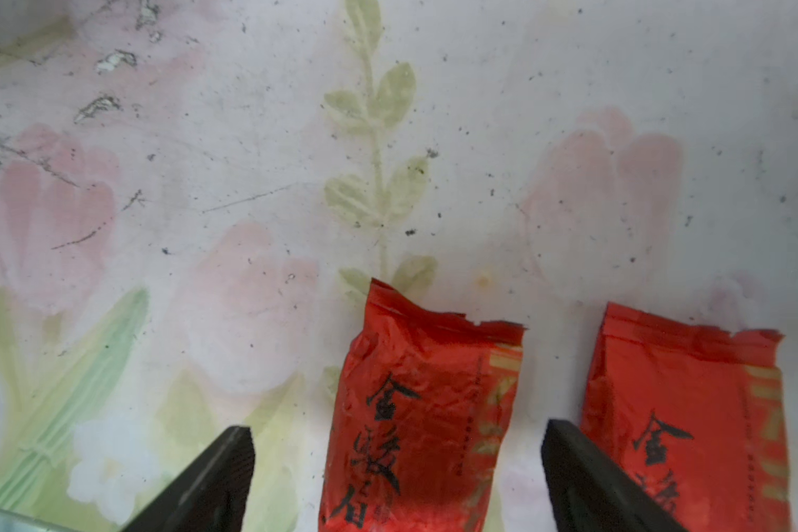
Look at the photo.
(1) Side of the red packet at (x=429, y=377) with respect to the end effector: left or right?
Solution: right
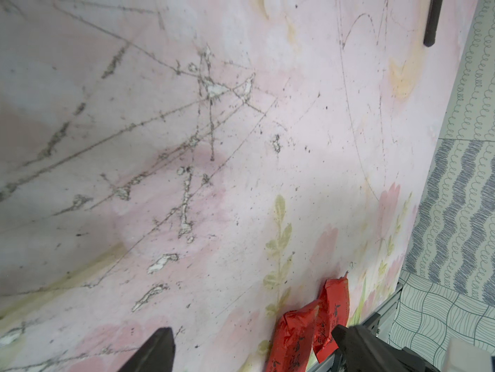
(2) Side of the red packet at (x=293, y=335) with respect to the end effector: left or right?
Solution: right
